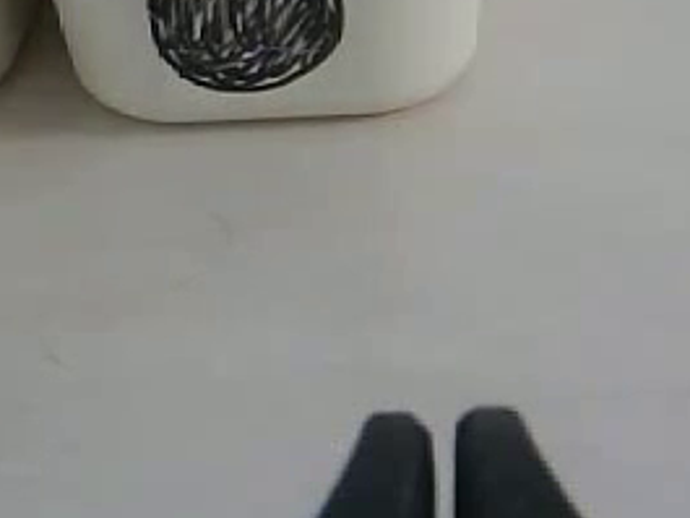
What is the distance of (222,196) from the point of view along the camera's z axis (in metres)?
0.45

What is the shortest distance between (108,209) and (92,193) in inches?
0.44

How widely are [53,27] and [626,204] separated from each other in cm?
25.9

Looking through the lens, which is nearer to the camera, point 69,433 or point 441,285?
point 69,433

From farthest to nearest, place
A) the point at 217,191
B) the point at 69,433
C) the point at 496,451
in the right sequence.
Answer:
the point at 217,191 → the point at 69,433 → the point at 496,451

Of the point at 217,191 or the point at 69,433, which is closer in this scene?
the point at 69,433

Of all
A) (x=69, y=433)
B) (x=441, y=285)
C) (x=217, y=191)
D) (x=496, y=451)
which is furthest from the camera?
(x=217, y=191)

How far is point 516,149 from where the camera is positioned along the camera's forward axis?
45.5cm

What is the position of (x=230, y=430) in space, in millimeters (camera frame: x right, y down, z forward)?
(-31, 47, 361)

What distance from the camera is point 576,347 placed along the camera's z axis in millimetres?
376

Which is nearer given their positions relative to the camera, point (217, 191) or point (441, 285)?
point (441, 285)

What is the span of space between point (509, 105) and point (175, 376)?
0.17 meters

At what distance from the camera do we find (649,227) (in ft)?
1.37

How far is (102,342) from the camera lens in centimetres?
39.3

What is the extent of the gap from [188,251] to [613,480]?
160 mm

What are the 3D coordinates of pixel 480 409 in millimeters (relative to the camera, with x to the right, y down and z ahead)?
(37, 41, 352)

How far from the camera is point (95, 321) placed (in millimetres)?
400

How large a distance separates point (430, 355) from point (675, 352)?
0.07 m

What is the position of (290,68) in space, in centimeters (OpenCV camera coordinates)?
(-2.0, -6.8, 45.6)

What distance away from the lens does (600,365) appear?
14.54 inches

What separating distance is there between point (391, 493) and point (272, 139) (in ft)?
1.24

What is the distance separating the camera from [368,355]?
381 millimetres

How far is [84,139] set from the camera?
479 mm
